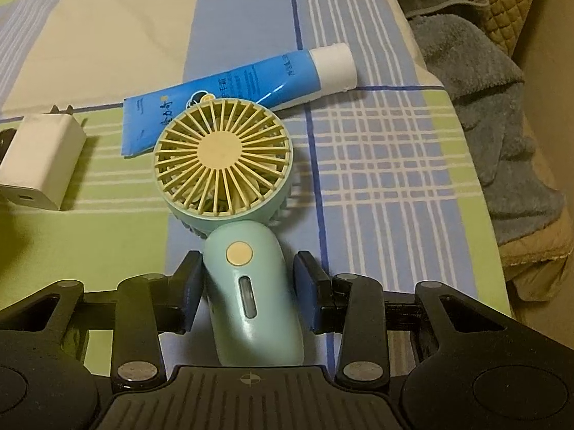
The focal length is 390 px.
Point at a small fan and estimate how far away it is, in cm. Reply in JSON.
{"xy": [223, 159], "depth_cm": 14.9}
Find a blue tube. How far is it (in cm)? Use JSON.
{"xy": [280, 80], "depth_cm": 20.5}
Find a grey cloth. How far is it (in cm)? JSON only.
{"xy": [483, 85], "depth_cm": 47.0}
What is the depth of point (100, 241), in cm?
18.8
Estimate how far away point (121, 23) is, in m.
0.280
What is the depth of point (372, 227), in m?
0.178
